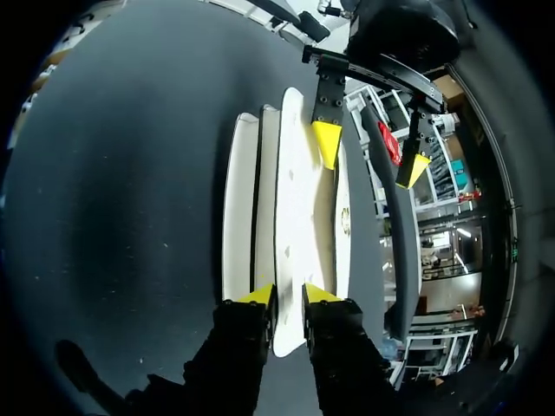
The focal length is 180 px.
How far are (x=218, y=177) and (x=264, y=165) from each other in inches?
2.60

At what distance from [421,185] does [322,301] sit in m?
3.966

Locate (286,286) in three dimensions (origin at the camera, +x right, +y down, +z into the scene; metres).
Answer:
(-0.001, 0.045, 0.109)

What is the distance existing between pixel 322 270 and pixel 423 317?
324.7cm

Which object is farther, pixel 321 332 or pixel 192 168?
pixel 192 168

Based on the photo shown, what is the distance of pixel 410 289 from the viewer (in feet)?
2.878

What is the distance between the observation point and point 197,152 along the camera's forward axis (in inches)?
5.88

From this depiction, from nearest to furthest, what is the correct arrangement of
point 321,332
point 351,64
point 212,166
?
point 321,332, point 351,64, point 212,166

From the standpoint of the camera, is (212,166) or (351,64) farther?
(212,166)

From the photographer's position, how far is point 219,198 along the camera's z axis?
0.160 metres

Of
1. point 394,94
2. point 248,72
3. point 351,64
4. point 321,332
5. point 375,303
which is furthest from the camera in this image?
point 394,94

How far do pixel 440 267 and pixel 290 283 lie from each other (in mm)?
5651

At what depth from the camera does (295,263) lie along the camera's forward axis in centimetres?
11.9

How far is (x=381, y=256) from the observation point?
0.466 metres

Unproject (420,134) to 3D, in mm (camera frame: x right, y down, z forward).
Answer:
(127, -78, 130)

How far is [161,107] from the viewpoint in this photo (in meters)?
0.124

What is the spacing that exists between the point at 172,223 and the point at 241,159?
76 millimetres

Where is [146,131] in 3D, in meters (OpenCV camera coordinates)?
(-0.124, -0.074, 0.113)

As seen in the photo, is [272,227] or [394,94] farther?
[394,94]

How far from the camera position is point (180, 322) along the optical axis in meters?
0.110

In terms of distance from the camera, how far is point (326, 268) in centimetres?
14.6

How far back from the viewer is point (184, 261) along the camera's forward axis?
126 millimetres

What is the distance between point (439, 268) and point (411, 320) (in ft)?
14.258
